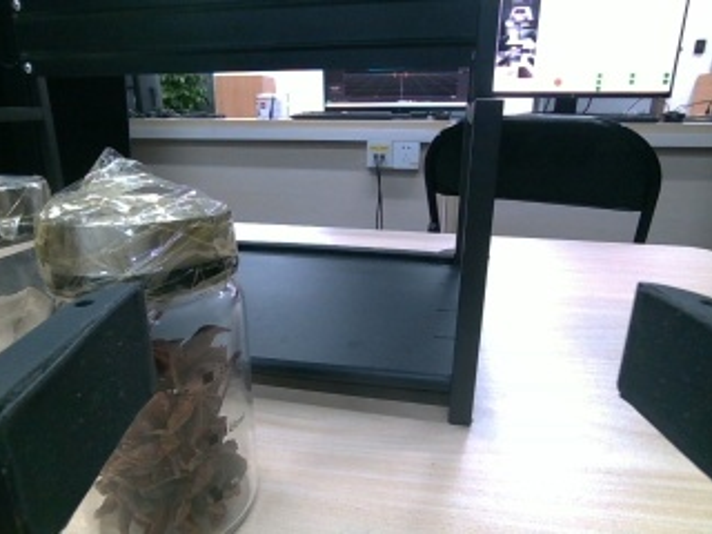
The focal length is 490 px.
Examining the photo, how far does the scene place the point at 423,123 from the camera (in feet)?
5.646

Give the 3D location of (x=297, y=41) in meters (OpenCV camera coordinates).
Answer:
(-0.050, -0.190, 0.406)

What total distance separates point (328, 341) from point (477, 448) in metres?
0.110

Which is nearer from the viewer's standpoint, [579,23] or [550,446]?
[550,446]

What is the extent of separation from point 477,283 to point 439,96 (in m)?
1.931

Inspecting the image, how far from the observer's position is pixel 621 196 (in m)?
1.023

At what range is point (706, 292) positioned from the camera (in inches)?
17.39

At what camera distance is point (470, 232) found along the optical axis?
8.69 inches

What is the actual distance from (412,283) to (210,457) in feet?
0.871

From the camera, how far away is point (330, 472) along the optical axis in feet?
0.704

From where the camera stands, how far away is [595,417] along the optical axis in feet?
0.851

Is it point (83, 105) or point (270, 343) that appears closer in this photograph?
point (270, 343)

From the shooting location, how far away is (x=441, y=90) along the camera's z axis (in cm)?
199.8

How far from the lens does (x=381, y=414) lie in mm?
259

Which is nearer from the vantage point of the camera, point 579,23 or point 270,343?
point 270,343

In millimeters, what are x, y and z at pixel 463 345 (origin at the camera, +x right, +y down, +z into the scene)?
(52, 38, 237)

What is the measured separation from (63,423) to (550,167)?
1.107 m

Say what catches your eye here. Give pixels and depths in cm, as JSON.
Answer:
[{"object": "rack post", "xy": [472, 261], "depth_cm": 22.6}, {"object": "chair", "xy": [541, 163], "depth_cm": 104.5}]
